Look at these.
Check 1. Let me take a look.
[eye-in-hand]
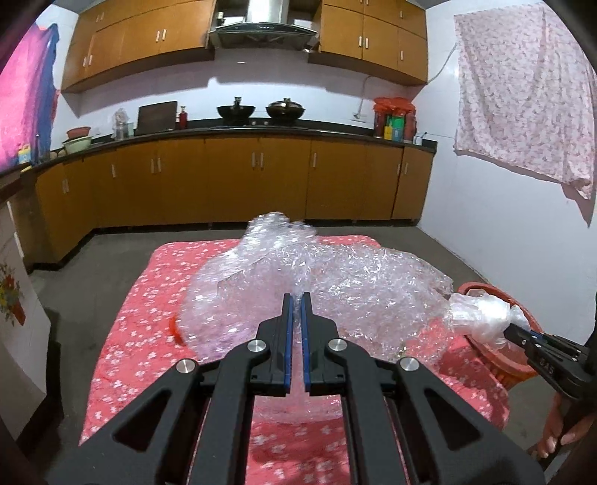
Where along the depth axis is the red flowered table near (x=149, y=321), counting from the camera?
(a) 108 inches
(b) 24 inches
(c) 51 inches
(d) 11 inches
d
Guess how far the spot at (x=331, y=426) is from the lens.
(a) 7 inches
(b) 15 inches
a
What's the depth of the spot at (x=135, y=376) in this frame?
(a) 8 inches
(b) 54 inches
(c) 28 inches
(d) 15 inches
a
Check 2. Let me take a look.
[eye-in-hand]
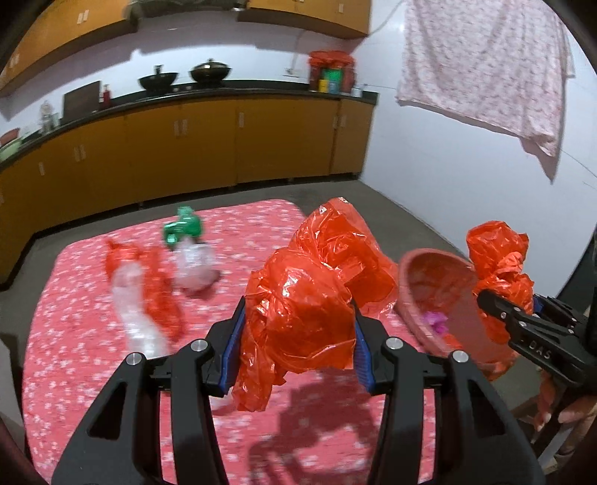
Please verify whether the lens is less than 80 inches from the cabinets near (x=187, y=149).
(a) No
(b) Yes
b
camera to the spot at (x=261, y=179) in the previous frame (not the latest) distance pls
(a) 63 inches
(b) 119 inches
a
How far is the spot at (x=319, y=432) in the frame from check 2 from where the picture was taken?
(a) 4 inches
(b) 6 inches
b
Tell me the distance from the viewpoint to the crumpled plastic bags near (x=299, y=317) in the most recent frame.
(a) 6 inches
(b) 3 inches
b
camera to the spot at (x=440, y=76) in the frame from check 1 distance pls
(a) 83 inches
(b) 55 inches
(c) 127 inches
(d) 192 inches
b
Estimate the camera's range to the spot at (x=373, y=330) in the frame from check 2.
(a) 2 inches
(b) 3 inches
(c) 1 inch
b
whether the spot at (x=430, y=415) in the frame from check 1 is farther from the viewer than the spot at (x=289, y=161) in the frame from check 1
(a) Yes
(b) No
b
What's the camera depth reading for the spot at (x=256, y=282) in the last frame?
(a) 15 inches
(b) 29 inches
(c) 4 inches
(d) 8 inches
c
